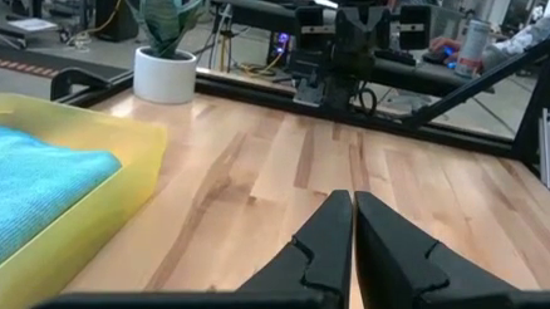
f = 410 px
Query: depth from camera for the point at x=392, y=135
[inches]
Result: 21.2
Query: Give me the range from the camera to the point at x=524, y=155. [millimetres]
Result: 569
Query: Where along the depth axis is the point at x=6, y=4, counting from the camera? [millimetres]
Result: 3563
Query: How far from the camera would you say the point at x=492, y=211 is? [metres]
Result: 0.407
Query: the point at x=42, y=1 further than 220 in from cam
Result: no
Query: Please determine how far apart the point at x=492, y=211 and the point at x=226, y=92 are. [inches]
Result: 14.3
